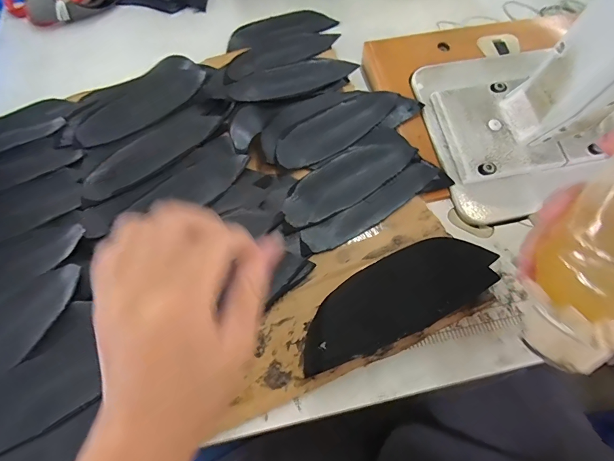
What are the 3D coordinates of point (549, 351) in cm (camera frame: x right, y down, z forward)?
(13.2, 6.6, 19.4)

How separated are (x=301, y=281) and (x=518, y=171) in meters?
0.22

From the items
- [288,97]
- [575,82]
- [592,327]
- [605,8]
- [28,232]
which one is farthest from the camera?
[288,97]

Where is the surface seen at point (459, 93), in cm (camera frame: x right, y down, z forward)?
(15.0, -13.4, 35.7)

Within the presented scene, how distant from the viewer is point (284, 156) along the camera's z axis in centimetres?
34.1

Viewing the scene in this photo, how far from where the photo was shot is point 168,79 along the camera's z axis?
0.38 m

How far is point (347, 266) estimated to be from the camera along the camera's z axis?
30.0cm

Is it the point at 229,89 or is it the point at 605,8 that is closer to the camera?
the point at 605,8

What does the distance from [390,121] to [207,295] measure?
26.5 centimetres

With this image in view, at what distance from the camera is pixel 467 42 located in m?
0.40

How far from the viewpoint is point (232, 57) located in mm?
415

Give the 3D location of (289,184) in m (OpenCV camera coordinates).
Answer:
(-0.015, -0.041, 0.334)

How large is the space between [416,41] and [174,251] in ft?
1.18

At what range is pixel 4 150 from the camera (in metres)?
0.35

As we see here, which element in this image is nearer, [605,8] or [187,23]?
[605,8]

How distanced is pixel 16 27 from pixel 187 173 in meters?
0.33

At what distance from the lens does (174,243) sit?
0.570ft

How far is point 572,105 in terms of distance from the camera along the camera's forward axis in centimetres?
29.4

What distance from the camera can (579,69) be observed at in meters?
0.27

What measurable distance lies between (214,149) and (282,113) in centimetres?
7.5

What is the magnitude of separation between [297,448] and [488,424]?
0.654 feet

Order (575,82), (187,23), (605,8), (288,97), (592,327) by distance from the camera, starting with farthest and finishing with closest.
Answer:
(187,23) > (288,97) > (575,82) > (605,8) > (592,327)

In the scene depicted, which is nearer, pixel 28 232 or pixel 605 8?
pixel 605 8
